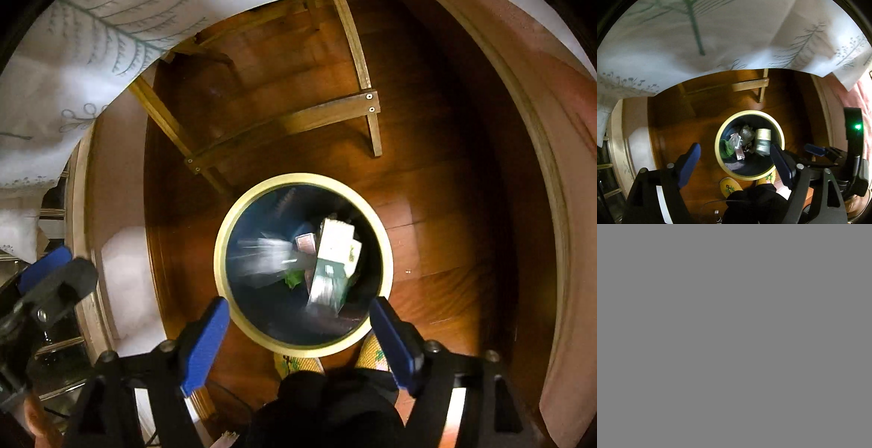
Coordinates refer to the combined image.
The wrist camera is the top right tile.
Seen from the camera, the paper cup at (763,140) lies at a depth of 41.3 centimetres.
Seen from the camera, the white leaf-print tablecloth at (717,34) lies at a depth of 6.2 centimetres.
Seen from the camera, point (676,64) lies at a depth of 8.1 centimetres.
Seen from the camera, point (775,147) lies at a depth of 9.9 centimetres.
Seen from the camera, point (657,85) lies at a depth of 9.9 centimetres.
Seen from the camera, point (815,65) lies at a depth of 12.1 centimetres.
